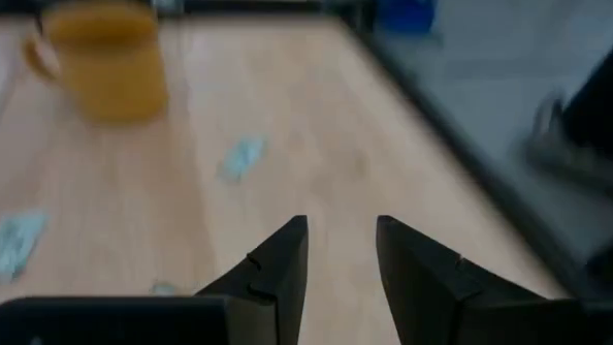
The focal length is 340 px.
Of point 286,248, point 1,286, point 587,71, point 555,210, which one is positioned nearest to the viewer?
point 286,248

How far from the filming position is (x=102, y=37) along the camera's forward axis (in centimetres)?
37.8

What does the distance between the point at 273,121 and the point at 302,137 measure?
45 mm

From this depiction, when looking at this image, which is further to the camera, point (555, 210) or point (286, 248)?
point (555, 210)

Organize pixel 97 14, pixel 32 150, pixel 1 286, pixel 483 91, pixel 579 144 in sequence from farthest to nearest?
pixel 483 91, pixel 579 144, pixel 97 14, pixel 32 150, pixel 1 286

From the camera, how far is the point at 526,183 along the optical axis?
1687 mm

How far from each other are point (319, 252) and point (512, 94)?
99.70 inches

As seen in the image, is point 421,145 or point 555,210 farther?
point 555,210

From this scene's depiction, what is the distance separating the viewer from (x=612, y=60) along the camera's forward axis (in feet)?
4.94

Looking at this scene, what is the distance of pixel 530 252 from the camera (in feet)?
1.10

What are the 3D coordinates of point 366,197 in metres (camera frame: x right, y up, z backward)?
(0.065, -0.027, -0.360)

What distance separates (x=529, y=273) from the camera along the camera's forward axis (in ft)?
1.07

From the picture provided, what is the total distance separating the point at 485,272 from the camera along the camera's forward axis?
6.8 cm

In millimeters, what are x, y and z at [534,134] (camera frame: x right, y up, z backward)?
(1249, 207, -1815)

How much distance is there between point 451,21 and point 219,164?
339.8 cm

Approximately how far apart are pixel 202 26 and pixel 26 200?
15.30 inches

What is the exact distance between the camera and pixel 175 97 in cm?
42.4

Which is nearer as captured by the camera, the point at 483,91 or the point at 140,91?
the point at 140,91

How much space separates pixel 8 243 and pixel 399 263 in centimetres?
32.2

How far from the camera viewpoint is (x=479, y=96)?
221.6 cm

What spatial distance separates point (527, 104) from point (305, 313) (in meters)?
2.54

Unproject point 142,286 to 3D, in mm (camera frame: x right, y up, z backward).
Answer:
(-129, -90, -262)

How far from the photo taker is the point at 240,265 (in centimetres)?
7.0
